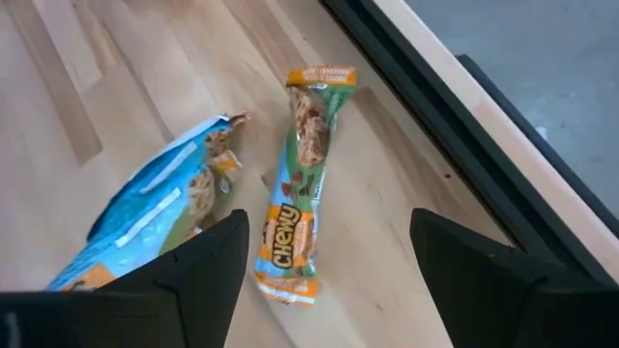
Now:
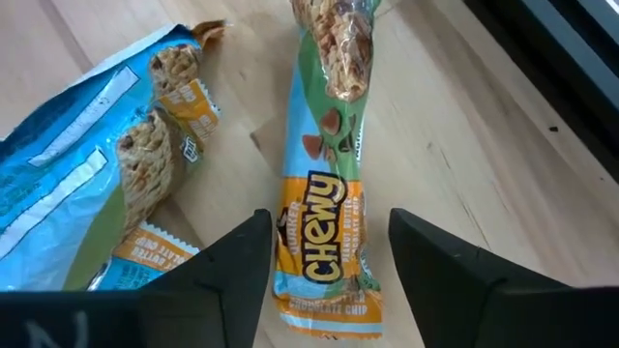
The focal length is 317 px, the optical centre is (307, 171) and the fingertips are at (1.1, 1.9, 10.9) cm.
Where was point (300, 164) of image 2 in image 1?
[278, 198]
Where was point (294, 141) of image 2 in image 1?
[277, 185]
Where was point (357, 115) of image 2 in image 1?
[315, 173]
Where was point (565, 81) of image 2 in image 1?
[448, 149]
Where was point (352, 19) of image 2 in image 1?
[316, 121]
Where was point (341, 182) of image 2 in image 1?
[298, 211]
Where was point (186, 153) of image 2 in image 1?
[222, 188]
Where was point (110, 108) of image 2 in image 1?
[183, 163]
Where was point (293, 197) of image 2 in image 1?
[272, 216]
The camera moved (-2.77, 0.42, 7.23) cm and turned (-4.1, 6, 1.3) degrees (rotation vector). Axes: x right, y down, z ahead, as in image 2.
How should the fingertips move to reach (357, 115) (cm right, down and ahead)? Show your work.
Same point in image 1: (315, 173)
Lens distortion: small
Corrected for the turn = (315, 173) rotated by (4.1, -6, -1.3) degrees = (282, 150)
Disparity in x = 282 - 357 = -75 px
Pixels from centre = 282 - 307 = -25 px
Depth = (focal length * move right - pixels from centre * move ahead) / disparity = (317 * (-2.77) - (-25) * 7.23) / (-75) = (-878.09 - (-180.75)) / (-75) = -697.34 / (-75) = 9.3 cm
Right of the camera = (x - centre x) * depth / focal length = (357 - 307) * 9.3 / 317 = 1.5 cm
Down from the camera = (y - centre y) * depth / focal length = (115 - 171) * 9.3 / 317 = -1.6 cm
Offset = (right, down, depth) - fingertips = (1.5, -1.6, 9.3) - (1.1, 1.9, 10.9) = (0.4, -3.5, -1.6) cm
Is that point where the fingertips would close? no
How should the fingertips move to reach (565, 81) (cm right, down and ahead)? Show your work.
Same point in image 1: (448, 149)
Lens distortion: small
Corrected for the turn = (448, 149) rotated by (4.1, -6, -1.3) degrees = (410, 125)
Disparity in x = 410 - 565 = -155 px
Pixels from centre = 410 - 307 = 103 px
Depth = (focal length * move right - pixels from centre * move ahead) / disparity = (317 * (-2.77) - 103 * 7.23) / (-155) = (-878.09 - 744.69) / (-155) = -1622.78 / (-155) = 10.5 cm
Right of the camera ~ 8.7 cm
Down from the camera ~ -3.0 cm
Offset = (right, down, depth) - fingertips = (8.7, -3.0, 10.5) - (1.1, 1.9, 10.9) = (7.6, -4.9, -0.4) cm
Is that point where the fingertips would close? no
